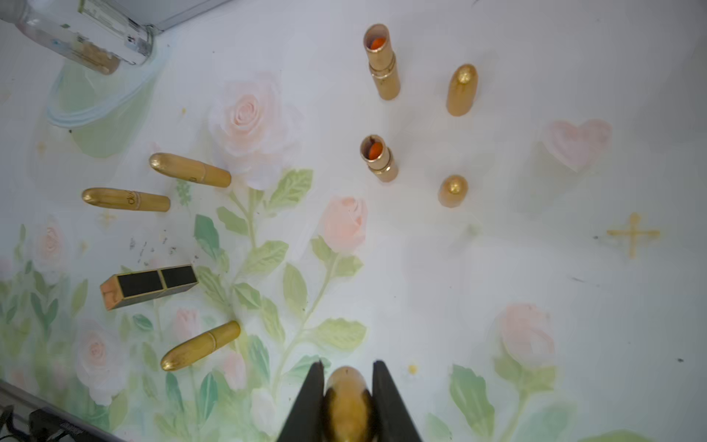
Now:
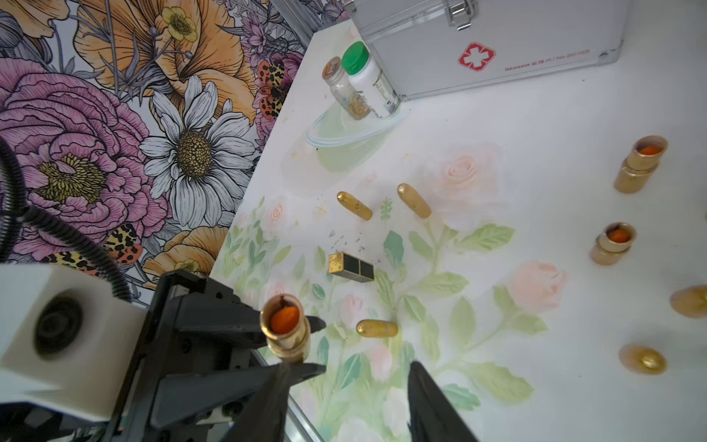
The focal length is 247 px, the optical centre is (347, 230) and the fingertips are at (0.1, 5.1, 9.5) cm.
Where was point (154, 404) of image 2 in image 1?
out of view
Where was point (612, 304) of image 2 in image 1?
[403, 217]
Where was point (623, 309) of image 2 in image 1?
[411, 218]
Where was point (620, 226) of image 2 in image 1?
[374, 140]
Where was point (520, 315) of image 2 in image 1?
[339, 260]
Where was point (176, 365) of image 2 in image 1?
out of view
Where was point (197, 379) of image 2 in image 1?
out of view
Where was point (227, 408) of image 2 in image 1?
out of view
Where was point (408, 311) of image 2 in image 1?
[243, 301]
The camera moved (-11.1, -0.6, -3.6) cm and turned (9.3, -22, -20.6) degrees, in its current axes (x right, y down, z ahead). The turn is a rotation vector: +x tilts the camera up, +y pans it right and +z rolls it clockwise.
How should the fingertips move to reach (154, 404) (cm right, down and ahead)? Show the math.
Match in image 1: out of view, so can't triangulate
Depth by eye: about 12.0 cm
Right of the camera: about -9.4 cm
Down from the camera: about 7.8 cm
Offset = (right, down, depth) - fingertips = (-9.4, 7.8, 12.0) - (0.1, 5.1, 9.5) = (-9.5, 2.7, 2.5) cm
Between the fingers? no
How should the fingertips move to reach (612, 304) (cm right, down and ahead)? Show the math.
Match in image 1: (403, 217)
Lens distortion: small
With the camera's turn undone = (403, 217) rotated by (-9.3, 22, 20.6) degrees = (511, 302)
Disparity in x = 511 - 612 = -101 px
Pixels from centre = 511 - 347 = 164 px
Depth = (focal length * move right - pixels from centre * move ahead) / disparity = (247 * (-11.1) - 164 * (-3.6)) / (-101) = (-2741.7 - (-590.4)) / (-101) = -2151.3 / (-101) = 21.3 cm
Right of the camera: about 23.0 cm
Down from the camera: about 5.9 cm
Offset = (right, down, depth) - fingertips = (23.0, 5.9, 21.3) - (0.1, 5.1, 9.5) = (22.9, 0.8, 11.8) cm
Between the fingers? no
